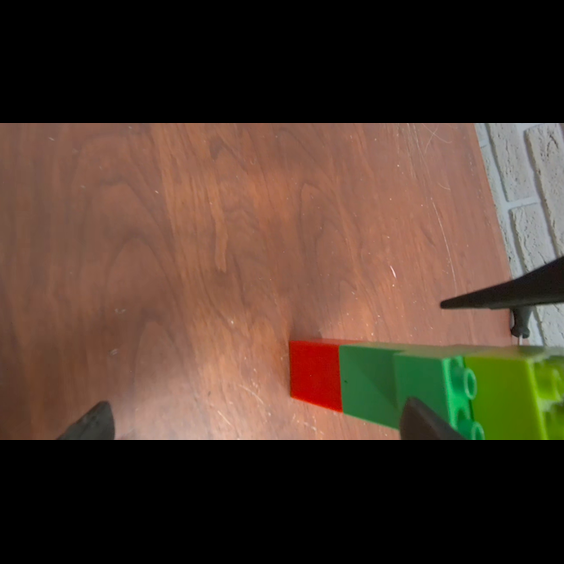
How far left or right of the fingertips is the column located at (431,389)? For the column located at (431,389): 6.0 cm right.
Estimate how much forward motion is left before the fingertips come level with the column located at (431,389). Close to 0.8 cm.
